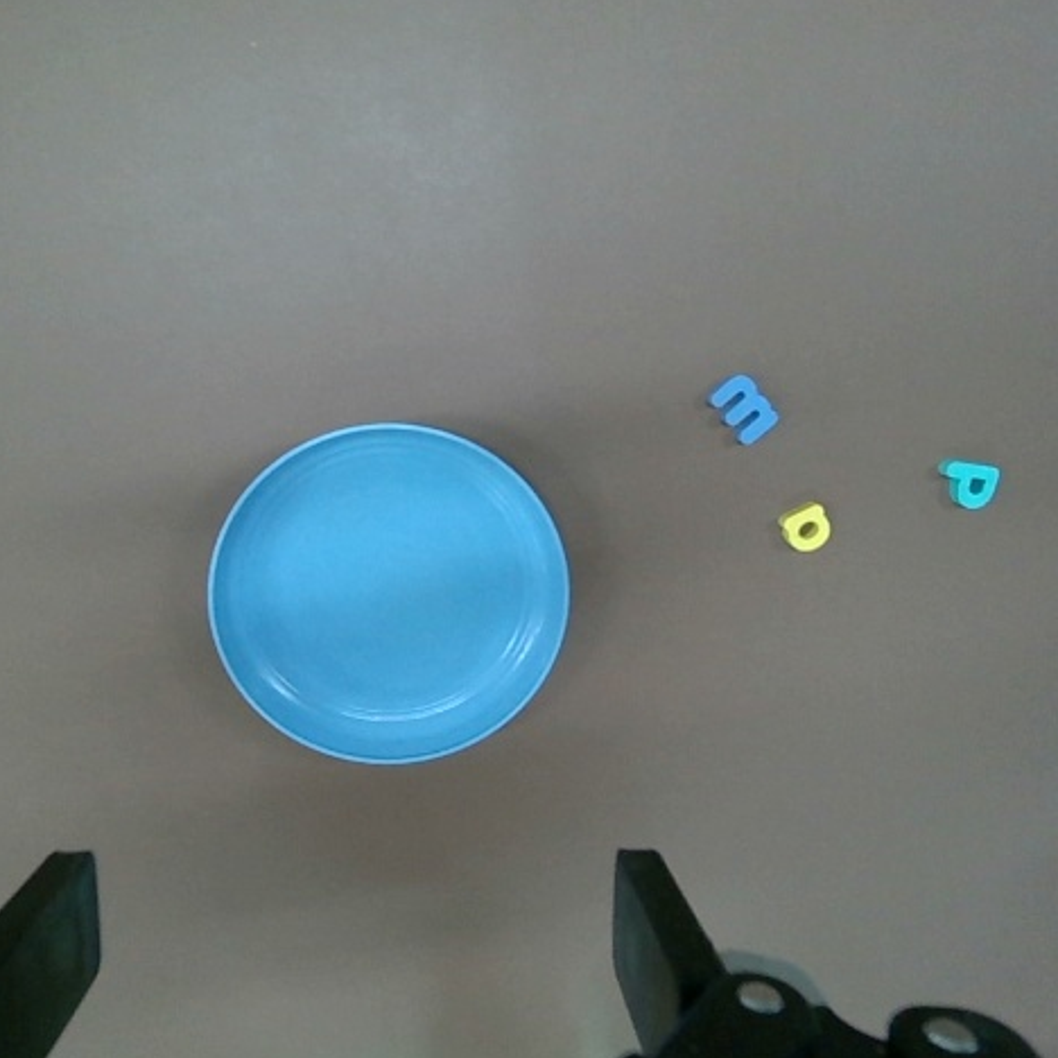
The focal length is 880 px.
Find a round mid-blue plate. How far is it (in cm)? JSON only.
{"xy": [389, 568], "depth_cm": 49.5}
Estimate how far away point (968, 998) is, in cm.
60.0
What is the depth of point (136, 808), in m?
0.531
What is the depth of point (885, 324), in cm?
47.4
